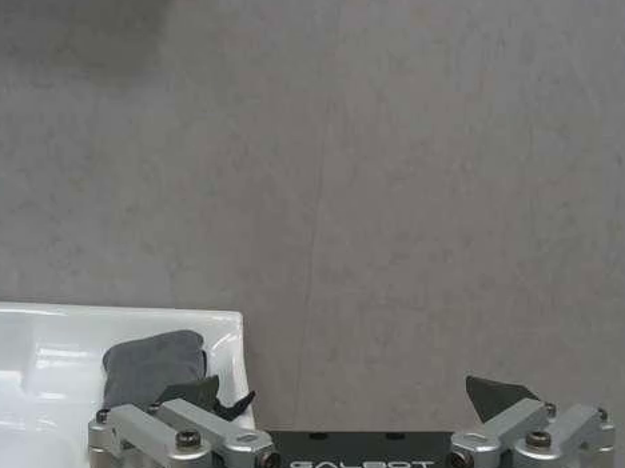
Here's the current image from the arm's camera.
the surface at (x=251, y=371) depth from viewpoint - 63.5 cm
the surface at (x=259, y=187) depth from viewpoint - 59.3 cm
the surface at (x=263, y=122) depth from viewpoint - 58.0 cm
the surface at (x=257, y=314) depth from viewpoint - 62.0 cm
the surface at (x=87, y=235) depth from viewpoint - 56.3 cm
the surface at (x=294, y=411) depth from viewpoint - 65.5 cm
